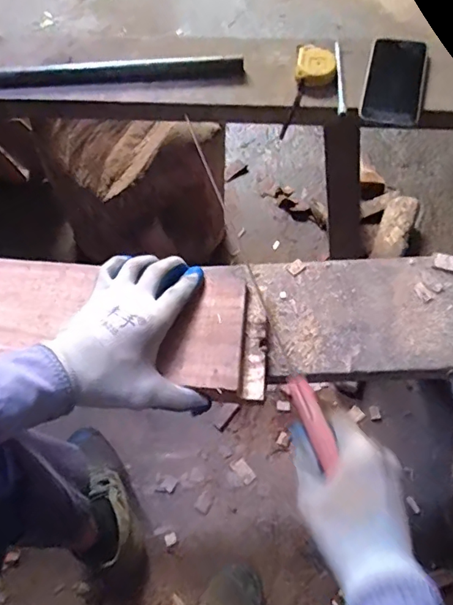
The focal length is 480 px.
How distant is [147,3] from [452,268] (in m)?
1.732

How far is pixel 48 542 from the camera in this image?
0.585m

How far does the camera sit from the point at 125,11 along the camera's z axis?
178.2 centimetres

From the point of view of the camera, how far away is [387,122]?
63.9cm

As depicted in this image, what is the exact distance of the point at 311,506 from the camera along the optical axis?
0.370 metres

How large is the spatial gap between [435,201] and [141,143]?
714 millimetres

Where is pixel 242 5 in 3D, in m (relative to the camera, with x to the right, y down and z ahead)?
(0.054, -1.024, 1.674)

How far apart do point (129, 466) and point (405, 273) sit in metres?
0.624

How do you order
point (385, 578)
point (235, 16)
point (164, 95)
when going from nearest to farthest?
point (385, 578) → point (164, 95) → point (235, 16)

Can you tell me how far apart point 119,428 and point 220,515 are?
25.1 cm

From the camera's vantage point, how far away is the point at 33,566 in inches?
32.24

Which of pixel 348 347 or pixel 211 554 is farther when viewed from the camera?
pixel 211 554

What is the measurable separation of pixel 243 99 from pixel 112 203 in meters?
0.322

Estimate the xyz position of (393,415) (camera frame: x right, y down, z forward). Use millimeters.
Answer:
(310, 209, 897)

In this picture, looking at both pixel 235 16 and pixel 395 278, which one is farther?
pixel 235 16

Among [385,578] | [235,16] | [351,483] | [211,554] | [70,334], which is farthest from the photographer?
[235,16]

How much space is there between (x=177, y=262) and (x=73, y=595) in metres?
0.641

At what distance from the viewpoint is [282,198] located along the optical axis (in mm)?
1207

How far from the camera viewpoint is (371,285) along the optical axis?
51.0 cm

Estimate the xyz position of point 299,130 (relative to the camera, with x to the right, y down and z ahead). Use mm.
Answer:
(201, -472, 1329)

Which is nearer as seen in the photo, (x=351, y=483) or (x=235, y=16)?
(x=351, y=483)

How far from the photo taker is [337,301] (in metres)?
0.503

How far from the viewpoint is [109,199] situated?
2.867 ft
